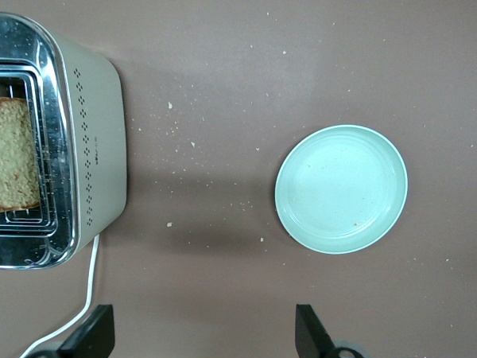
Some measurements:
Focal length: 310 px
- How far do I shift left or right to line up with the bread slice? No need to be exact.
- 195mm left.
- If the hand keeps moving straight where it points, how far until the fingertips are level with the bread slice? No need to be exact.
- 124mm.
